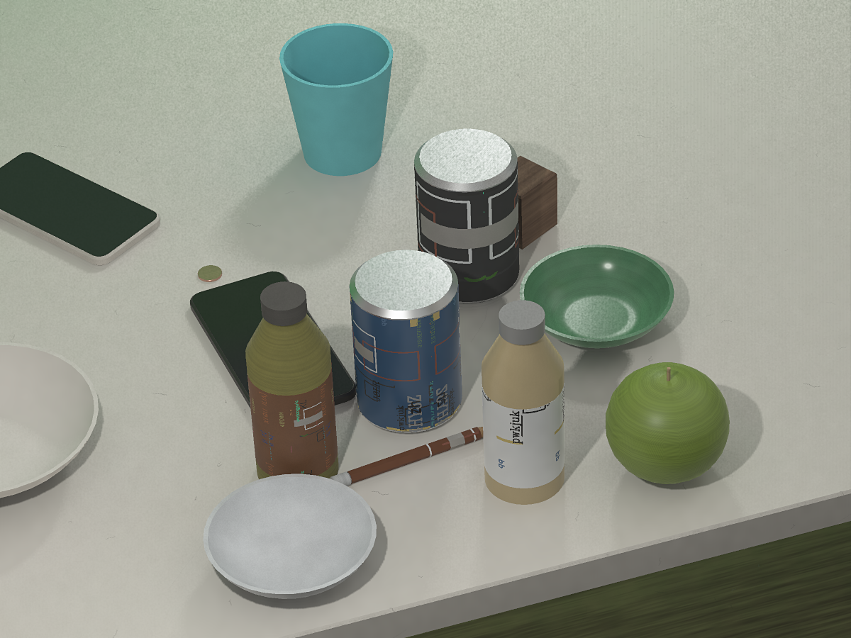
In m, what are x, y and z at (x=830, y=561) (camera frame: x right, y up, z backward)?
(0.435, -0.261, -3.100)

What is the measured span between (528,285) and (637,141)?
0.225 meters

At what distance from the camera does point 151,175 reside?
7.365 feet

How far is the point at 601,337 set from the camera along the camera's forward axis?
81.44 inches

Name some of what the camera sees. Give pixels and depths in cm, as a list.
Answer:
- pencil (409, 456): 197.2 cm
- bowl (598, 295): 210.6 cm

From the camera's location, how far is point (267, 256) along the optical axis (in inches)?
85.09

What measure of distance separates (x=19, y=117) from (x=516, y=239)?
0.457 metres

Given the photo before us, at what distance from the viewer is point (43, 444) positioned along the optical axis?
78.76 inches

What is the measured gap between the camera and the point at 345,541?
1910 millimetres

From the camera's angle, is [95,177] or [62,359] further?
[95,177]

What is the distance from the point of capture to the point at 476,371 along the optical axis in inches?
80.73

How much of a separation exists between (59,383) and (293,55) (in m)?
0.353

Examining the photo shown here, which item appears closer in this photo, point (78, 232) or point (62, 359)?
point (62, 359)

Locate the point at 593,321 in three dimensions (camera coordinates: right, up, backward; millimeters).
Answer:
(121, -2, -2083)

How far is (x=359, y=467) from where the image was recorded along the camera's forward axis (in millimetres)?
1964

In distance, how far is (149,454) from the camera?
78.52 inches

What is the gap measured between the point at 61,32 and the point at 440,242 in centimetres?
48.9

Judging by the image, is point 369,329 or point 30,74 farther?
point 30,74
